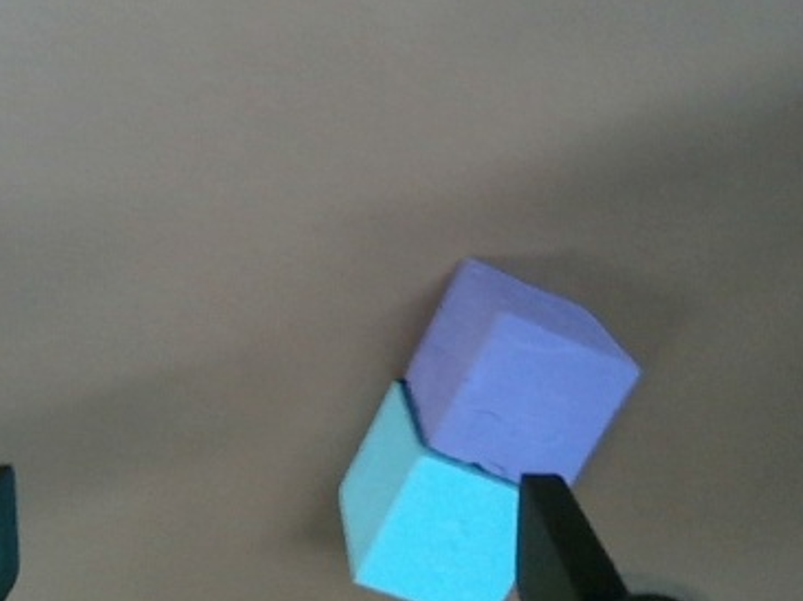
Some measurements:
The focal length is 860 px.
Centering the tool tip on the purple block @ [518, 381] calls for a sideways translation of 0.081 m right.
Along where the gripper points, the separation between its tips and the purple block @ [518, 381] is 0.143 m.
